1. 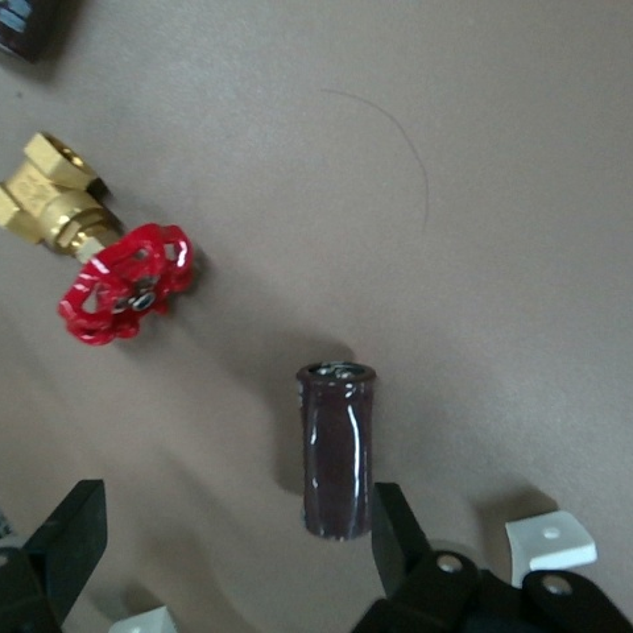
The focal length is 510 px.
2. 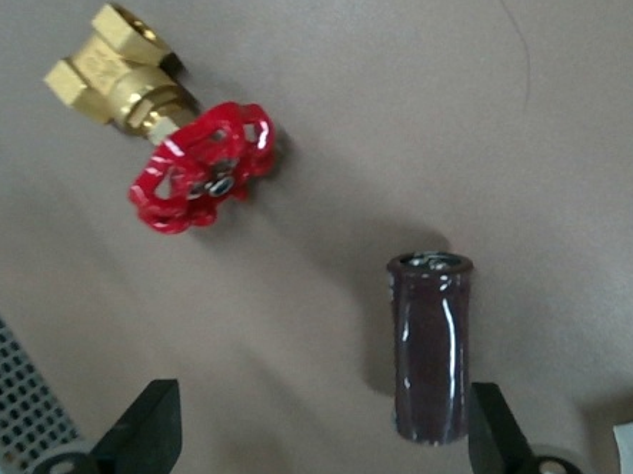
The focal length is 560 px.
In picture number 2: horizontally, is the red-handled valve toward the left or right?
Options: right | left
left

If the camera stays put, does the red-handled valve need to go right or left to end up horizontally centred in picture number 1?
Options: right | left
right

